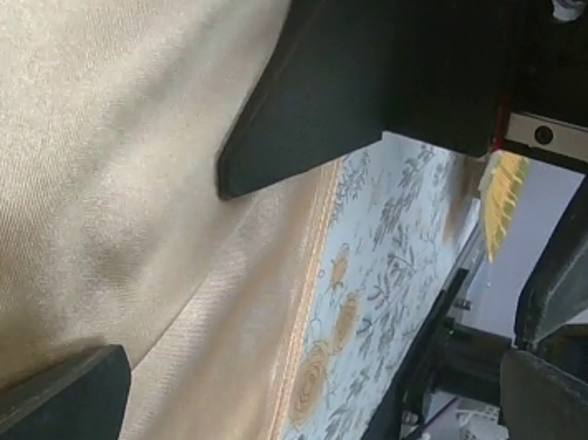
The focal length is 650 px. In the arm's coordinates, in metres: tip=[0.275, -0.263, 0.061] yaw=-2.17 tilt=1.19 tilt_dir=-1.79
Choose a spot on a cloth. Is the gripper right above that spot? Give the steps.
Cloth: at (37, 57)
Where the gripper would land: (157, 323)
Error right in the image: about -0.022 m
Error up in the image: about 0.068 m
Image right, in the arm's axes = (cos(yaw), sin(yaw)) = (cos(-2.17), sin(-2.17)) = (-0.564, -0.826)
Image up, in the arm's axes = (-sin(yaw), cos(yaw)) = (0.826, -0.564)
Move = error right * image right + error up * image up = -0.022 * (-0.564, -0.826) + 0.068 * (0.826, -0.564) = (0.069, -0.020) m
Target = tip + move = (0.275, -0.263) + (0.069, -0.020) = (0.344, -0.283) m
Distance to move = sqrt(0.069^2 + (-0.020)^2) = 0.072 m
Lined up (within 0.02 m)? 0.072 >= 0.02, so no
